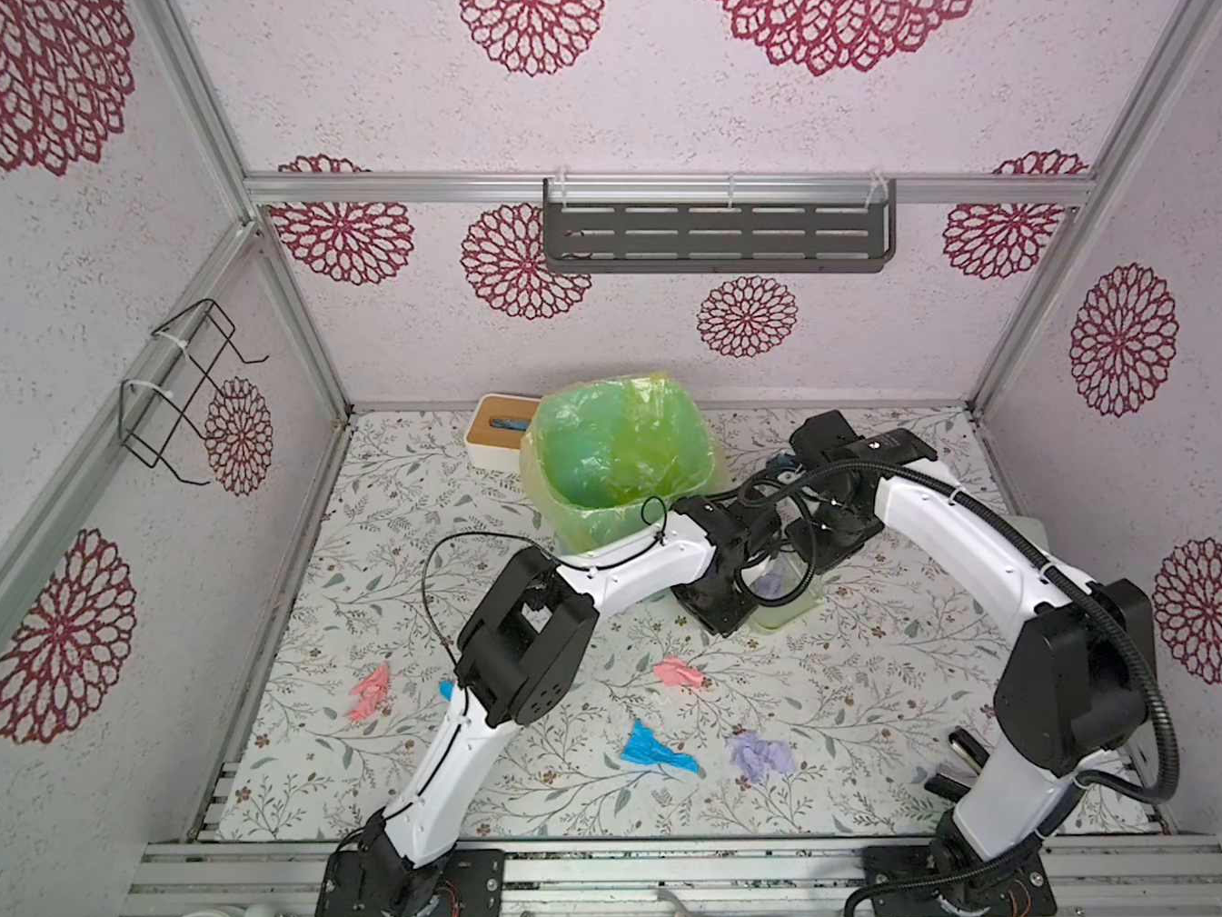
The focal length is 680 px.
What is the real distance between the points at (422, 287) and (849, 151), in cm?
66.9
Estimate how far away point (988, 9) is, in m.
0.796
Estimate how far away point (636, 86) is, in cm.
85.5
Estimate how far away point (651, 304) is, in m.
1.121
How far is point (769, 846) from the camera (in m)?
0.798
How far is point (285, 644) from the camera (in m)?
0.948
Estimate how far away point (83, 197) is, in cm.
68.6
